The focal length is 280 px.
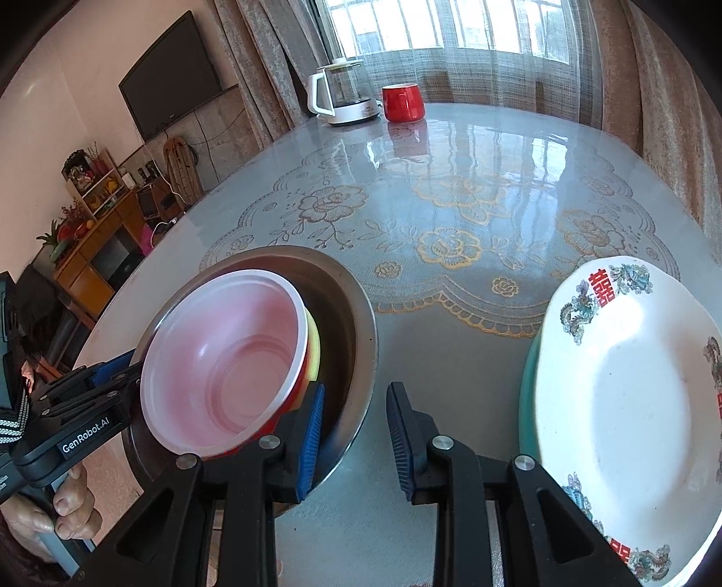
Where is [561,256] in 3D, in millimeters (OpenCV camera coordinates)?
(181, -52, 190)

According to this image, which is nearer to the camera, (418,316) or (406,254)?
(418,316)

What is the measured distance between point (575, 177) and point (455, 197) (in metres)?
0.214

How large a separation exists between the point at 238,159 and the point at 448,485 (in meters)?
1.754

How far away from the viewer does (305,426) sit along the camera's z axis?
0.279 ft

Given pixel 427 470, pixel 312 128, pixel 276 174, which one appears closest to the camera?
pixel 427 470

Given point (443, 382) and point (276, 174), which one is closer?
point (443, 382)

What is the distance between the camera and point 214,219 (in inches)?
14.90

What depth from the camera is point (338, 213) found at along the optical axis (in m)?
0.293

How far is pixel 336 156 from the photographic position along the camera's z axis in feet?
1.369

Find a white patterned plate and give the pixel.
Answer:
[631, 406]

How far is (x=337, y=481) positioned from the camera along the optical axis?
13.3cm

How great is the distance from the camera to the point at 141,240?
6.285ft

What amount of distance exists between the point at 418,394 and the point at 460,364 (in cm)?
3.2

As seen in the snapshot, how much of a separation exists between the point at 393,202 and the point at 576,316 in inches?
8.84

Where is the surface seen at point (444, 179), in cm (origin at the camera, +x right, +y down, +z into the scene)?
(10.9, -16.5, 29.7)

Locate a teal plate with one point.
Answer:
[527, 379]

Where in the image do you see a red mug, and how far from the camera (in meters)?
[402,103], 0.443 meters

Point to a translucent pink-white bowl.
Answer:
(226, 361)

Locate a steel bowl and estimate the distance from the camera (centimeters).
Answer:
[357, 311], 13.6 centimeters

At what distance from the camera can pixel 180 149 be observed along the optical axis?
131.4 centimetres

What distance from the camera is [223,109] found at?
108.3 centimetres
